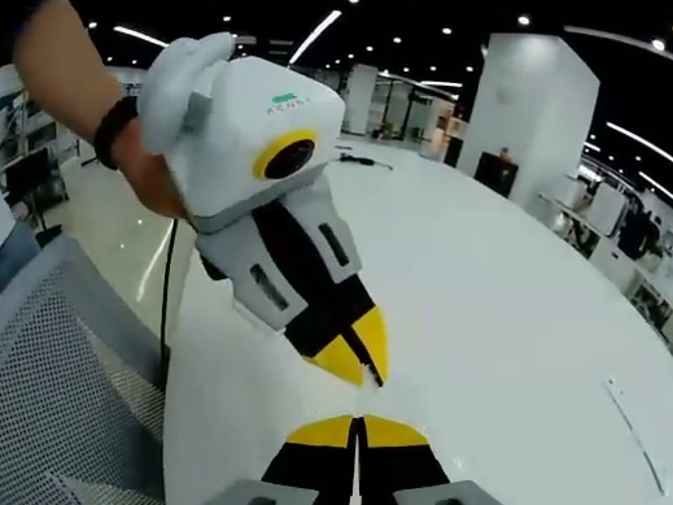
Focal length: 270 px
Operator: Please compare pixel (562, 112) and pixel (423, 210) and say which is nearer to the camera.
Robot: pixel (423, 210)
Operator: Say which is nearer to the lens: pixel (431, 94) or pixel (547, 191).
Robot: pixel (547, 191)
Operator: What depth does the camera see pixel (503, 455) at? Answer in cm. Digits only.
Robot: 17
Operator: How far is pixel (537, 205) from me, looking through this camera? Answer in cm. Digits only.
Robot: 215
